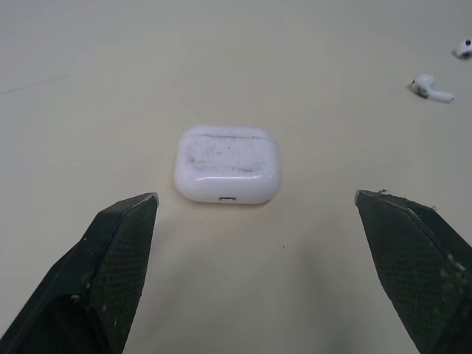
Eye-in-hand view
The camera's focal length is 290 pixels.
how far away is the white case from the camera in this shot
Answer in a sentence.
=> The white case is at a depth of 5.3 inches.
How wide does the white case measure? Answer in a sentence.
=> From the image, the width of the white case is estimated at 1.9 inches.
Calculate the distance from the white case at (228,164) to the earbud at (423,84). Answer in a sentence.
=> From the white case at (228,164) to the earbud at (423,84) it is 6.7 inches.
